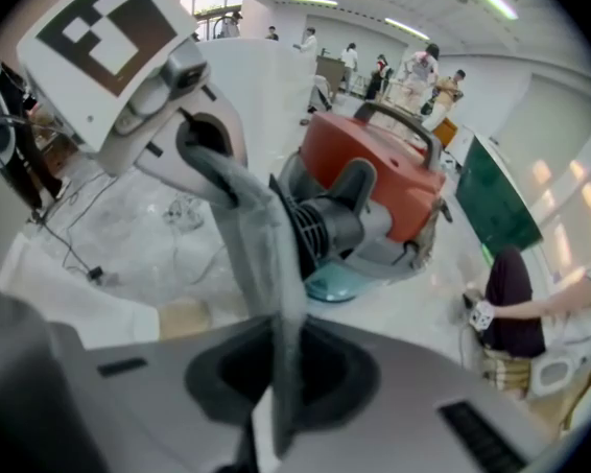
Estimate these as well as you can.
Can you tell how far the surface at <250, 213> is from the camera, in meters? Digits only.
0.133

Which is at less depth: the surface at <272, 164> or the surface at <167, 228>?
surface at <167, 228>

So how far away from us is the surface at <368, 310> in this picture, in meters? Digits only.
0.493

Is it the surface at <312, 181> or the surface at <228, 284> that's closer to the camera?
surface at <312, 181>

I want to know how far the surface at <425, 251> is from the camera. (Unit: meters) Digits only.
0.192

How distant is the surface at <425, 251> from the surface at <312, 181>, in meters? Digits only.
0.188

Find the real distance, not the image one, between the surface at <368, 310> and the surface at <250, 213>. (Unit: meters) Digits only.
0.542

